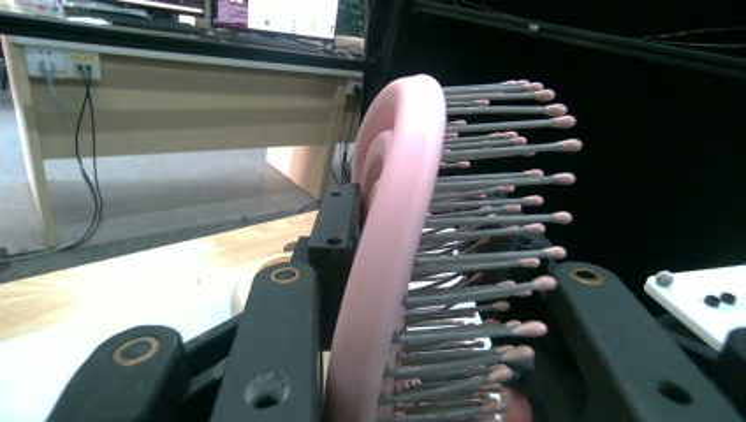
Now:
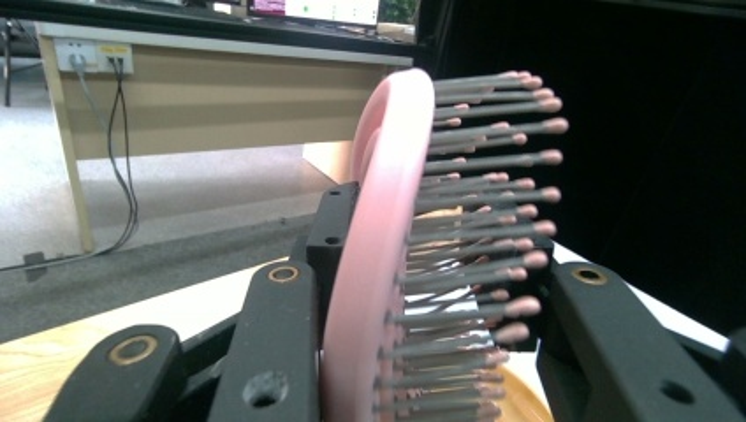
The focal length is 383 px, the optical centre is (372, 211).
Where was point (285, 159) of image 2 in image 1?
[248, 161]
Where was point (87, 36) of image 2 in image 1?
[56, 45]
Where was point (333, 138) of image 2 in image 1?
[295, 142]
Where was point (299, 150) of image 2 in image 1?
[263, 153]
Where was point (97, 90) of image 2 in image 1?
[66, 94]
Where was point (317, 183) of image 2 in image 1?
[279, 185]
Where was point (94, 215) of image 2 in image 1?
[57, 213]
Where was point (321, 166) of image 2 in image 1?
[282, 169]
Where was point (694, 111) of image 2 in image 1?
[585, 124]
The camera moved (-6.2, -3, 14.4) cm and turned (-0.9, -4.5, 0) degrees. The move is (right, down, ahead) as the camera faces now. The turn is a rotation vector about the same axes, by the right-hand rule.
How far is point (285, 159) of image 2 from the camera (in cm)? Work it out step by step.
Match in image 1: (248, 161)
Lens distortion: small
With the camera's turn undone = (248, 161) rotated by (0.9, 4.5, 0) degrees = (280, 156)
Disparity in x = 280 − 285 = -5 px, too small to triangulate
Depth by eye ≈ 223.0 cm
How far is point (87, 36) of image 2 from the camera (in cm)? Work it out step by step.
Match in image 1: (56, 45)
Lens distortion: small
With the camera's turn undone = (56, 45) rotated by (0.9, 4.5, 0) degrees = (102, 48)
Disparity in x = 102 − 87 = 15 px
Pixels from centre = 102 − 372 = -270 px
Depth = (focal length × move right − pixels from centre × move ahead) / disparity = (383 × (-6.2) − (-270) × 14.4) / 15 = (-2374.6 − (-3888)) / 15 = 1513.4 / 15 = 100.9 cm
